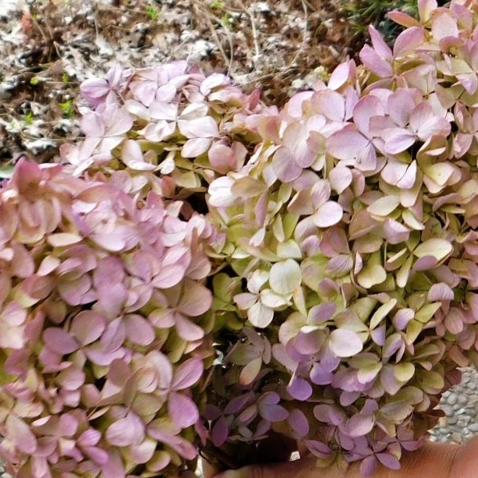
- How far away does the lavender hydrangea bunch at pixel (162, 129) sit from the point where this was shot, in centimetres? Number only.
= 65.1
